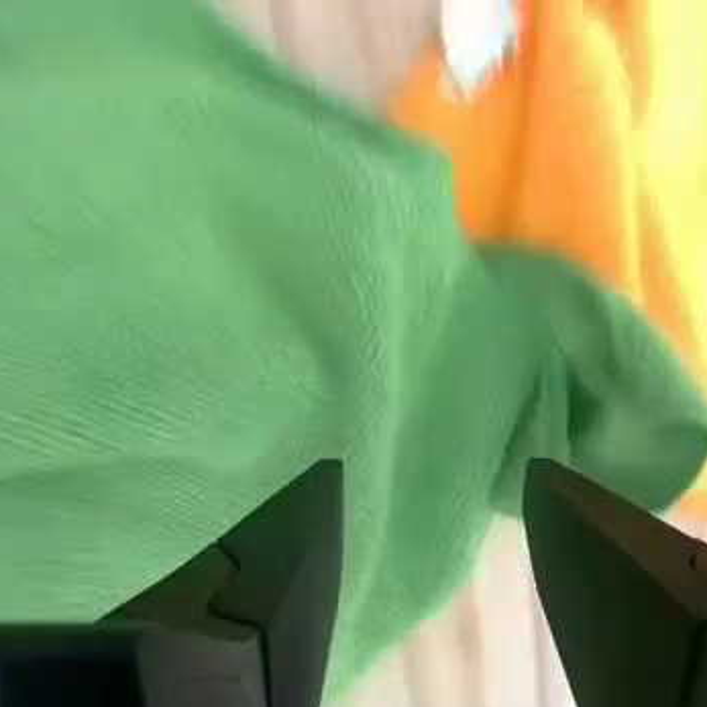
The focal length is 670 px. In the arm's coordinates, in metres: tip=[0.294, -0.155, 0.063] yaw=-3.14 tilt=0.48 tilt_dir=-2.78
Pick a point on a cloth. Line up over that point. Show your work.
Cloth: pixel (653, 151)
Going straight down, the gripper lands at: (322, 405)
Offset right in the picture ≈ 0.093 m
Offset up in the picture ≈ 0.063 m
Picture right, in the arm's axes = (cos(yaw), sin(yaw)) = (cos(-3.14), sin(-3.14)) = (-1.000, -0.002)
Picture up, in the arm's axes = (-sin(yaw), cos(yaw)) = (0.002, -1.000)
Move = offset right × picture right + offset up × picture up = 0.093 × (-1.000, -0.002) + 0.063 × (0.002, -1.000) = (-0.093, -0.063) m
New position = tip + move = (0.294, -0.155) + (-0.093, -0.063) = (0.201, -0.218) m
Distance to move = √((-0.093)² + (-0.063)²) = 0.112 m
Lined up before moving (within 0.02 m)? 0.112 ≥ 0.02, so no
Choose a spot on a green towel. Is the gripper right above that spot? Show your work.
Green towel: pixel (117, 288)
Going straight down, the gripper lands at: (322, 405)
Offset right in the picture ≈ -0.044 m
Offset up in the picture ≈ 0.029 m
Picture right, in the arm's axes = (cos(yaw), sin(yaw)) = (cos(-3.14), sin(-3.14)) = (-1.000, -0.002)
Picture up, in the arm's axes = (-sin(yaw), cos(yaw)) = (0.002, -1.000)
Move = offset right × picture right + offset up × picture up = -0.044 × (-1.000, -0.002) + 0.029 × (0.002, -1.000) = (0.044, -0.029) m
New position = tip + move = (0.294, -0.155) + (0.044, -0.029) = (0.338, -0.184) m
Distance to move = √(0.044² + (-0.029)²) = 0.053 m
Lined up (within 0.02 m)? 0.053 ≥ 0.02, so no
